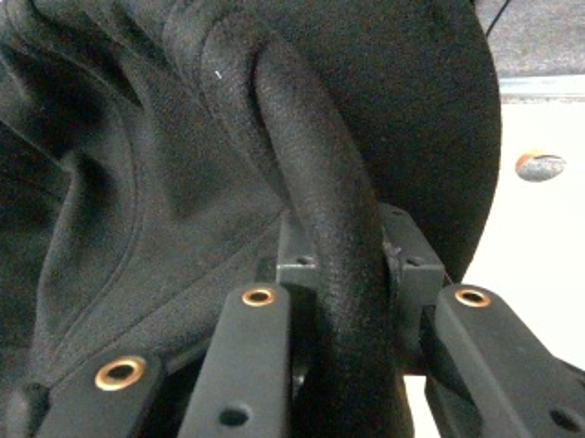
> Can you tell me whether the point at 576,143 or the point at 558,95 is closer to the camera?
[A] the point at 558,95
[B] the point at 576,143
B
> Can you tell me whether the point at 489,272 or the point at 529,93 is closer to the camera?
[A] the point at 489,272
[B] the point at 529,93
A
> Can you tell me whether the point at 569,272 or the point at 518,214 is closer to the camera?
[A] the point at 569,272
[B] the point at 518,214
A
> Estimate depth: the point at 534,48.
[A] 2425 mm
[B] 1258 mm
B
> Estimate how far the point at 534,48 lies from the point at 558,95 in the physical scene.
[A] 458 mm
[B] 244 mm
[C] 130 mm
B
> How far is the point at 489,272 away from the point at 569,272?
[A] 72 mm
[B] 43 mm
A
